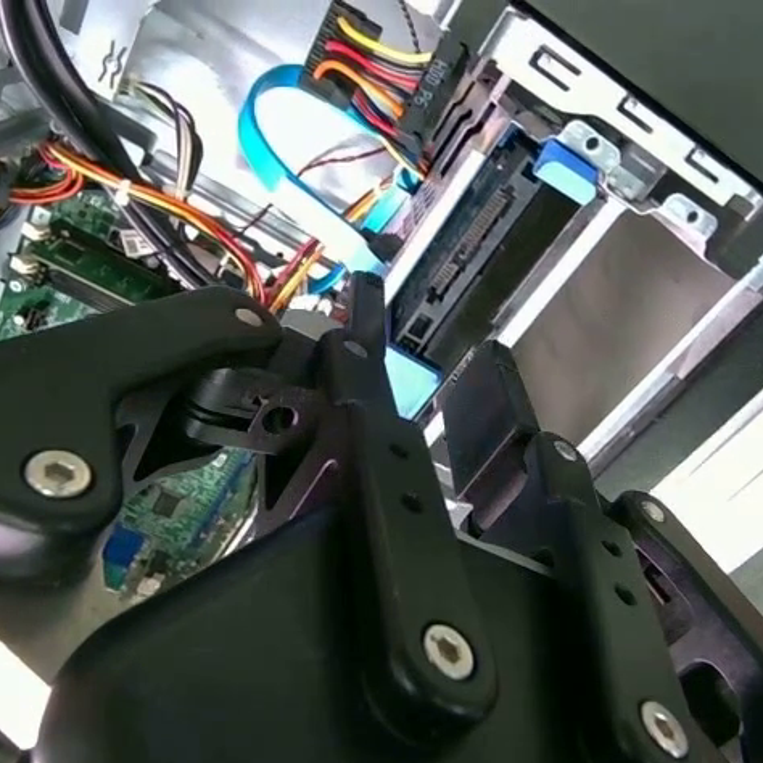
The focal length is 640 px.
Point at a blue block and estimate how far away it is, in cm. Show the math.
Pixel: (560, 168)
Endpoints: (541, 155), (595, 191)
Apparent size = √((595 − 541)² + (191 − 155)²) = 65 px
Actual size ≈ 1.7 cm
Depth = focal length × actual size / apparent size = 640 × 1.7 / 65 = 16.7 cm
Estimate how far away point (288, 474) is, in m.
0.11
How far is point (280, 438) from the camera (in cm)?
11.0
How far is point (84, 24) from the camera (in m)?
0.24
